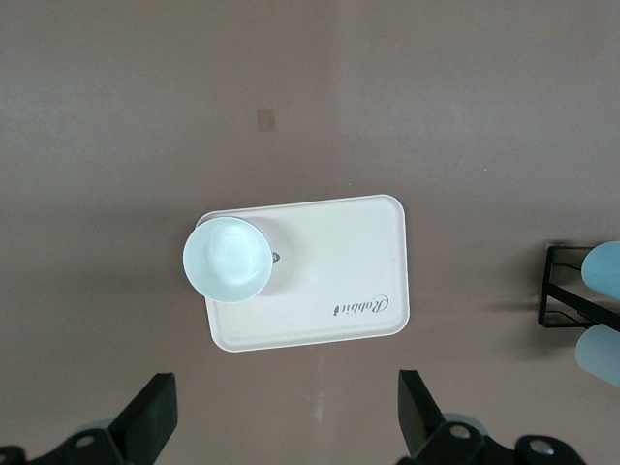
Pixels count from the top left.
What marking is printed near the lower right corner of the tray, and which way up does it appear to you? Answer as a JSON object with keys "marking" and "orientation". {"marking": "the word Rabbit in dark script lettering", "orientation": "upside down"}
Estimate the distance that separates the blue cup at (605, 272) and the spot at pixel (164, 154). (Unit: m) 0.610 meters
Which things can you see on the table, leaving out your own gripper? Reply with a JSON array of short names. ["white tray", "light blue cup on the tray", "black wire rack", "two light blue cups on the rack"]
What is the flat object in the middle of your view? It is a white rectangular tray with rounded corners.
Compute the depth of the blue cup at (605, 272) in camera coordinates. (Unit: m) 0.474 meters
